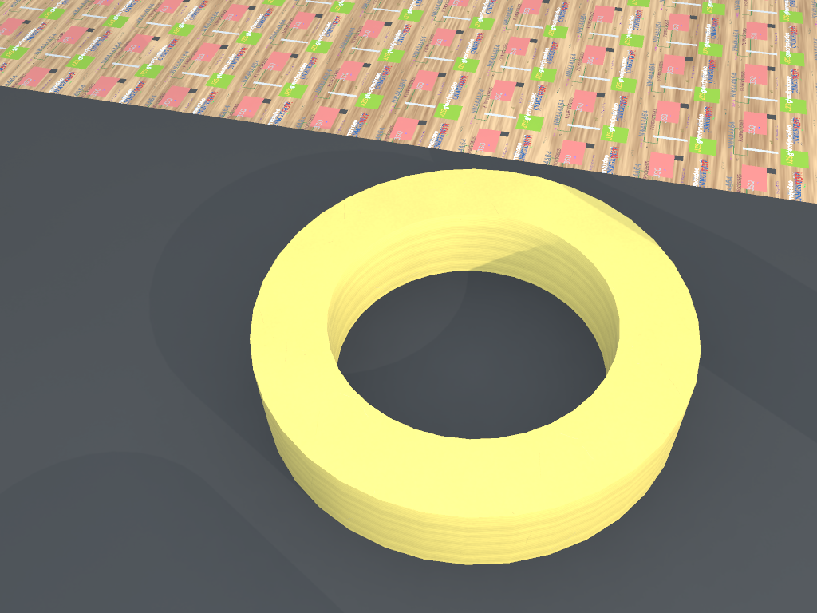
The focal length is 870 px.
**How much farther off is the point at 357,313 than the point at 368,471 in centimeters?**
5.9 cm.

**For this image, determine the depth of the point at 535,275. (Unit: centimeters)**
26.2 cm.

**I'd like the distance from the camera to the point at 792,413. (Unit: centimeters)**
23.2 cm.

